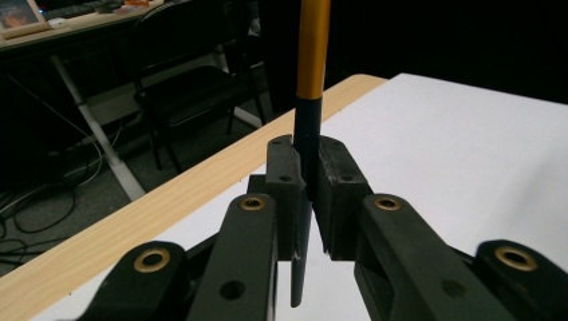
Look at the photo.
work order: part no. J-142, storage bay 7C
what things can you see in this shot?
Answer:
a gripper holding a thin stick-like object, a table with a white surface, a folding chair, another desk and some cables on the floor.
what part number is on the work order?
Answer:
J-142
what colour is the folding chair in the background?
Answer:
black
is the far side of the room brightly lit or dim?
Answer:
pretty dim
i need the depth for the spot at (213, 44)
Tell me briefly.
Answer:
Approximately 1.03 metres.
nearer the camera? the spot at (503, 141) or the spot at (38, 86)
Tell me briefly.
Answer:
The spot at (503, 141) is closest.
Camera-to-black-and-gold pen near (312, 60) range? Tell me briefly.
Answer:
The depth is 0.07 metres.
